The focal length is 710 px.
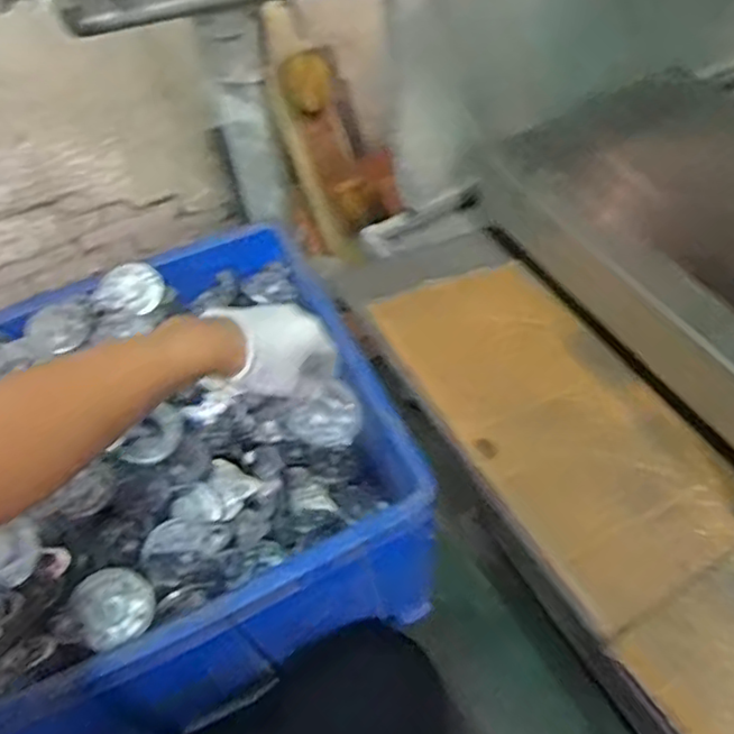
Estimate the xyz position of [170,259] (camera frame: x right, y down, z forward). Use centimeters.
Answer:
(-22.7, -12.4, 82.1)

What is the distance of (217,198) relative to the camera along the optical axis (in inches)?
66.90

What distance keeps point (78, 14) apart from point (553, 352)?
1.681ft

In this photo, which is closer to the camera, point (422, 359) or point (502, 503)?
point (502, 503)

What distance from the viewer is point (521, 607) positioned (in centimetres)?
123.1

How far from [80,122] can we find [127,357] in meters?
1.138

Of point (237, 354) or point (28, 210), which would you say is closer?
point (237, 354)

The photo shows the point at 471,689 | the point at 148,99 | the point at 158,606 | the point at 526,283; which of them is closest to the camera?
the point at 158,606

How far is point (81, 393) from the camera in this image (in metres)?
0.463

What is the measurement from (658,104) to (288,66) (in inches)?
38.16

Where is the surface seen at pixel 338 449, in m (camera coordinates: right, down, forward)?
(-0.034, 0.099, 0.856)

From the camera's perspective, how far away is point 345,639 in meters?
0.769

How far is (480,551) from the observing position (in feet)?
4.175

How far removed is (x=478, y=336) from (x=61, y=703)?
451 mm

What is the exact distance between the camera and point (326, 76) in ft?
4.824

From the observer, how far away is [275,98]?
143.3cm

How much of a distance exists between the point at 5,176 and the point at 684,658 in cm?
146.6

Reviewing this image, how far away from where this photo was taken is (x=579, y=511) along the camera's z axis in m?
0.539

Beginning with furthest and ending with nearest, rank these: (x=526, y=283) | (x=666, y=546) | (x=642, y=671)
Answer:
(x=526, y=283), (x=666, y=546), (x=642, y=671)

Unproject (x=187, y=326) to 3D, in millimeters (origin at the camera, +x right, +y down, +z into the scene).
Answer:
(-134, -31, 533)

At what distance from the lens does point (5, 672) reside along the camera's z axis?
57.1 centimetres

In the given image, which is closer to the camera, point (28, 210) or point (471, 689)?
point (471, 689)

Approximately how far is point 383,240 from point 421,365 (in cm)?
18.9
